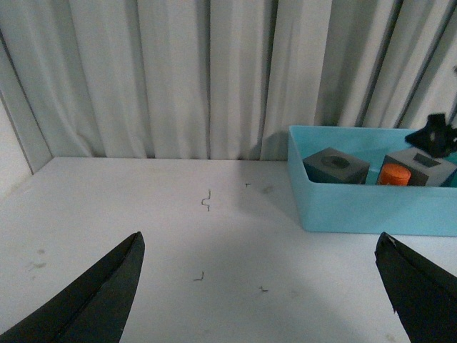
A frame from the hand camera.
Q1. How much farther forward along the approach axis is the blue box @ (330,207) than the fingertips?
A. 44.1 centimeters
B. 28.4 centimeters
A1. B

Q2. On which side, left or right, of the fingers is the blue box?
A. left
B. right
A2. B

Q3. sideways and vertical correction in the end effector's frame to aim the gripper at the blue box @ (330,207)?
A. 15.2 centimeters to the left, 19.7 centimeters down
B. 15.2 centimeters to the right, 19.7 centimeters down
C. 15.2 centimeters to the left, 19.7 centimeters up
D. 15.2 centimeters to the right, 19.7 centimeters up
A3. B

